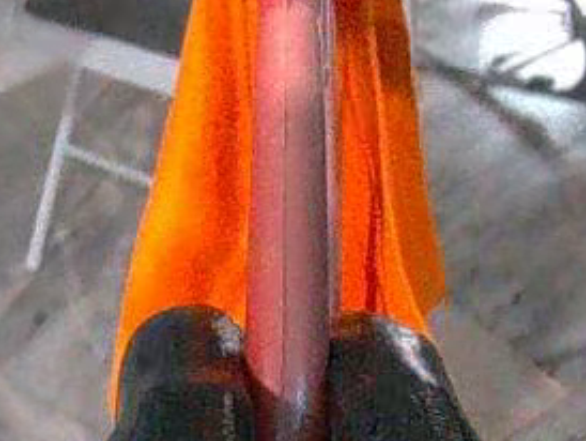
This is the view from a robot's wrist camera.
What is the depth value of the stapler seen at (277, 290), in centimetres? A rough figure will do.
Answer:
This photo doesn't show any stapler.
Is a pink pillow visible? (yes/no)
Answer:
No
Give me the range from the camera to point (272, 127). I need it in centimetres. A rough figure will do.
Answer:
9 cm
the depth at point (266, 403), in centimetres? A rough figure will do.
Answer:
8 cm
I want to know how far the bar seen at (289, 116) is from the camera. I need it in centimetres. A rough figure will do.
Answer:
9 cm
